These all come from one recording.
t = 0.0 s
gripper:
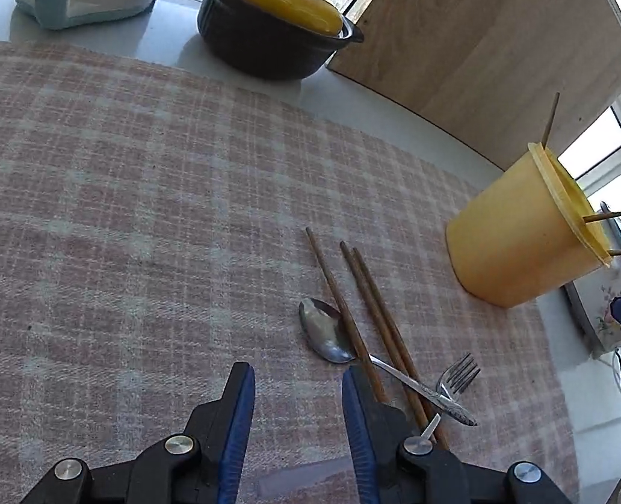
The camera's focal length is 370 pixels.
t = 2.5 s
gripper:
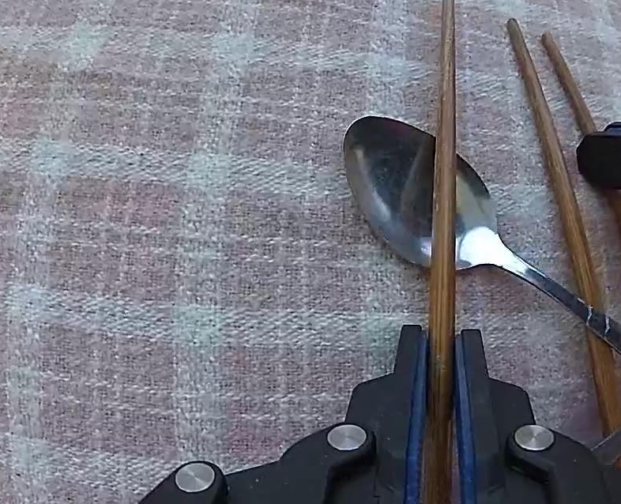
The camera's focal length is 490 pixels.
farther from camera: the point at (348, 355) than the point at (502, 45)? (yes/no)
no
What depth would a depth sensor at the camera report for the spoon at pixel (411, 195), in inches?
The spoon at pixel (411, 195) lies at roughly 5.1 inches from the camera.
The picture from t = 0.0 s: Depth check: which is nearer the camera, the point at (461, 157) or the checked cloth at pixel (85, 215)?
Between the checked cloth at pixel (85, 215) and the point at (461, 157), the nearer to the camera turns out to be the checked cloth at pixel (85, 215).
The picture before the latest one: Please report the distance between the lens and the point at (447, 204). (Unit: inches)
The depth of the point at (447, 204) is 16.6 inches.
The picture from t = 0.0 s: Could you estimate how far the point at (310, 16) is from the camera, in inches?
Seen from the camera, the point at (310, 16) lies at a depth of 11.9 inches.
